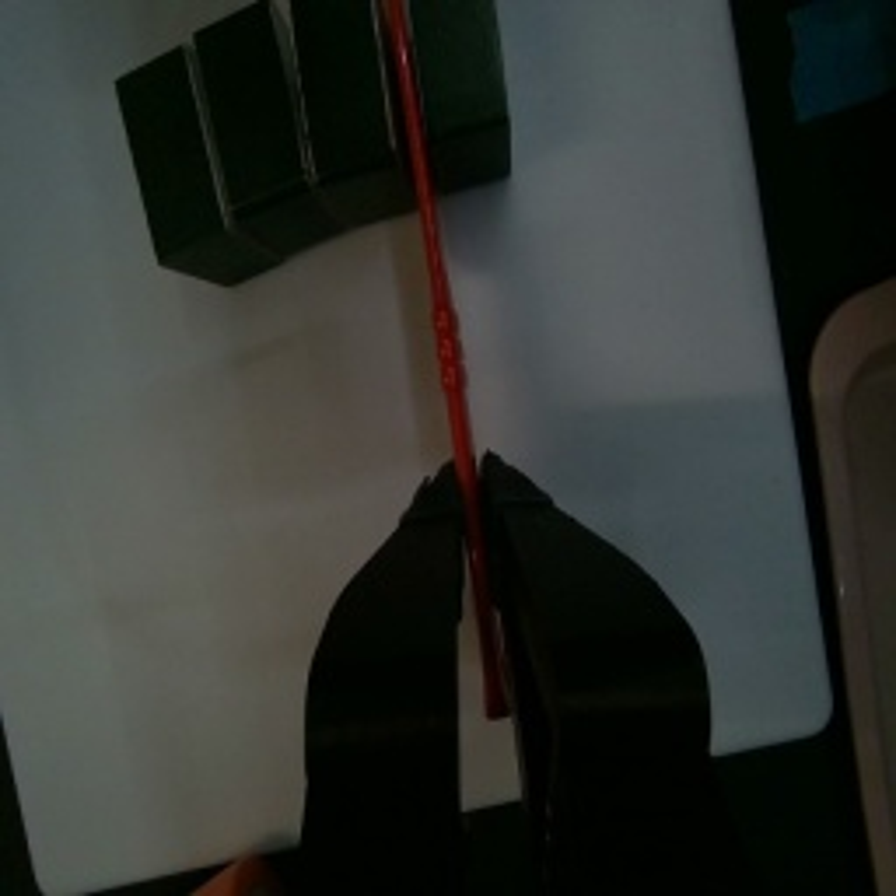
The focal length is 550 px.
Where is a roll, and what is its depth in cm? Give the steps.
Pixel: (264, 138)
Opposite edges: (215, 145), (300, 122)
Apparent size = sqrt((300 - 215)^2 + (145 - 122)^2) = 88 px
Actual size ≈ 2.1 cm
Distance = focal length * actual size / apparent size = 550 * 2.1 / 88 = 13.1 cm
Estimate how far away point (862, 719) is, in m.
0.155
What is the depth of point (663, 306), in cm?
16.2
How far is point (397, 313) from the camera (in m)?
0.170
